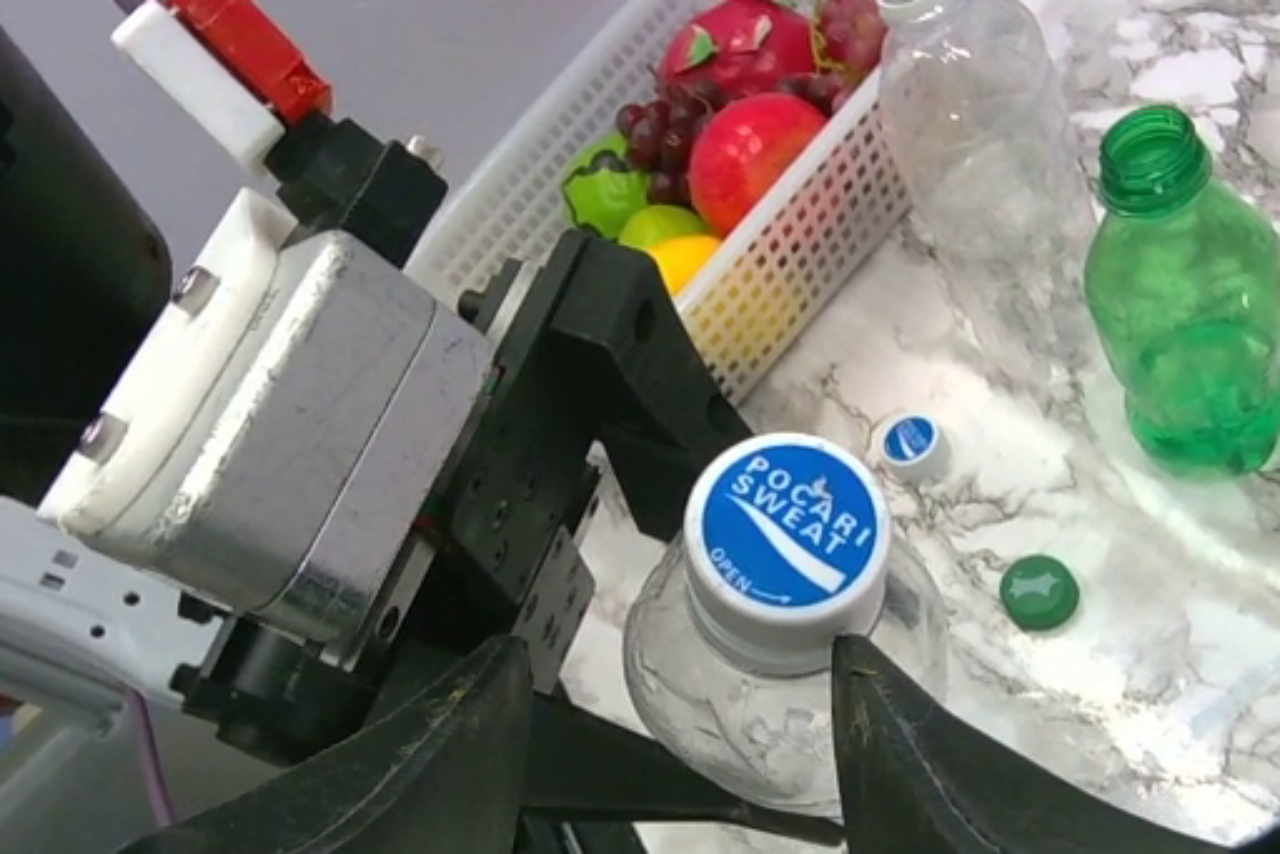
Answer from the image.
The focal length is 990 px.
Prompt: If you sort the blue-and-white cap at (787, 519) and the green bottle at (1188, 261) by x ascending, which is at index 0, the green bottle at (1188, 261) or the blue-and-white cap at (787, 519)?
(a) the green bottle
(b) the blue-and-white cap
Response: b

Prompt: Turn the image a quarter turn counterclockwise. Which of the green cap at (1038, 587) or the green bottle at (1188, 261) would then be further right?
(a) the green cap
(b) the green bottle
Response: a

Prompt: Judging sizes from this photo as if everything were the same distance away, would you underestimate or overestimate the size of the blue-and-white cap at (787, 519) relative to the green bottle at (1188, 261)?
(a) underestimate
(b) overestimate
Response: b

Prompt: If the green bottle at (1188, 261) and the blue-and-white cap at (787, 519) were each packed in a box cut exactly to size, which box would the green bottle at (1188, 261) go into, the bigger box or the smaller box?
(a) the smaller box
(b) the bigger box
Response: b

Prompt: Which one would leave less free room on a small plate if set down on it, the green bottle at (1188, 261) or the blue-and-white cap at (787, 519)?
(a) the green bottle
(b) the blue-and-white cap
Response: a

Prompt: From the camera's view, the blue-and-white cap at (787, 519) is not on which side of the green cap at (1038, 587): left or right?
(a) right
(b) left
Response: a

